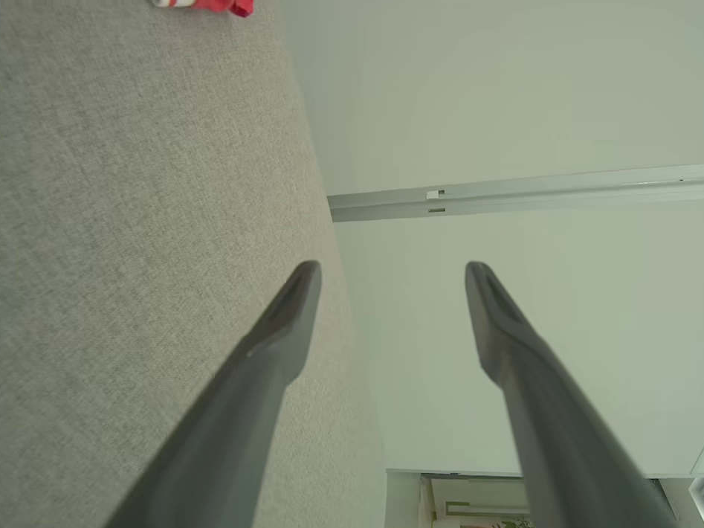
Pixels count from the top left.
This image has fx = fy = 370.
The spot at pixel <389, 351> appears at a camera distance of 94cm.
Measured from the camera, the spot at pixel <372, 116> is 61cm away.
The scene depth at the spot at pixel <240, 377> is 7cm.
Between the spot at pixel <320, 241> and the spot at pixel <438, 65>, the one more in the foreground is the spot at pixel <320, 241>.
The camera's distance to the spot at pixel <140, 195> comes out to 16cm.
